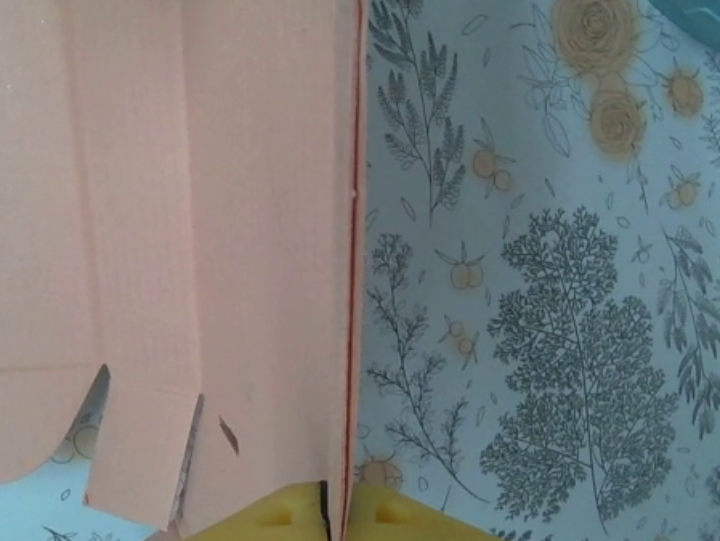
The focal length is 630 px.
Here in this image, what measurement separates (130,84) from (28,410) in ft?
0.381

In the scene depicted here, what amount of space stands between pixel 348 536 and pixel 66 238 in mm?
165

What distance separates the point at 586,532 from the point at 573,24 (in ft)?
0.767

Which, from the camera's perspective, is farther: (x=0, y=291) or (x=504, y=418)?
(x=504, y=418)

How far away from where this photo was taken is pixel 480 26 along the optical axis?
0.846 feet

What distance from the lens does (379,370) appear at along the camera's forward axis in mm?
261

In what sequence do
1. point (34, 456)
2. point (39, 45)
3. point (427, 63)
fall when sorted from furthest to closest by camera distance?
1. point (427, 63)
2. point (34, 456)
3. point (39, 45)

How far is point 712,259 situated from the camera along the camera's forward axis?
0.310 m

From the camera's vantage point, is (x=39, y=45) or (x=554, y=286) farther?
(x=554, y=286)

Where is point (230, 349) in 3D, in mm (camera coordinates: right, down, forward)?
(-37, 22, 175)

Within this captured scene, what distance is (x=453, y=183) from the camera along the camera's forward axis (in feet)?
0.860

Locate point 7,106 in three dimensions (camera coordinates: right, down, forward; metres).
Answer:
(-0.110, -0.051, 0.189)

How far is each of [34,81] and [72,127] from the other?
0.018 meters

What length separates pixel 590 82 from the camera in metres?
0.277

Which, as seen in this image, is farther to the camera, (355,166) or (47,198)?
(47,198)

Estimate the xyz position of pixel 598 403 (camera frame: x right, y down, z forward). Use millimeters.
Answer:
(112, 63, 299)

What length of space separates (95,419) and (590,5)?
0.263 metres

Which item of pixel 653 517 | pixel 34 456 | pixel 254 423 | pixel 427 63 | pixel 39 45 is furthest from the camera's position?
pixel 653 517

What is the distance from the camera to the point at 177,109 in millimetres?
192

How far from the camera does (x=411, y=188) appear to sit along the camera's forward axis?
0.256 m

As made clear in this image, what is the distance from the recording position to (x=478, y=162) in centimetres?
26.5

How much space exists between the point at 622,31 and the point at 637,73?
1.9 centimetres

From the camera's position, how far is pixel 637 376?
304 millimetres
